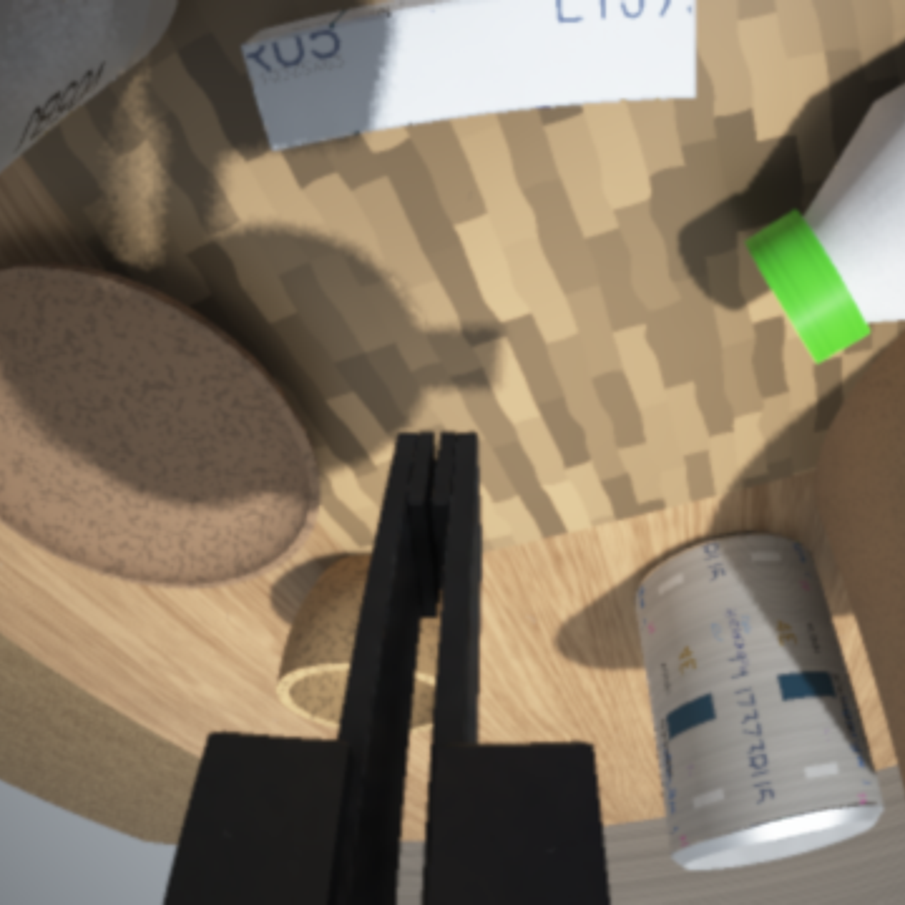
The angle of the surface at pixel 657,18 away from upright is 90 degrees.
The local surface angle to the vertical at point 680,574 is 1 degree.
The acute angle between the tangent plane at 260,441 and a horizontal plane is 0 degrees.
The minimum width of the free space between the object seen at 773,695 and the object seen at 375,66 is 161 mm.
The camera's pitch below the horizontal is 42 degrees.
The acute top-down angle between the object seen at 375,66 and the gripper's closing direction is 6 degrees.
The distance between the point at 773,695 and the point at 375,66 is 197 mm.
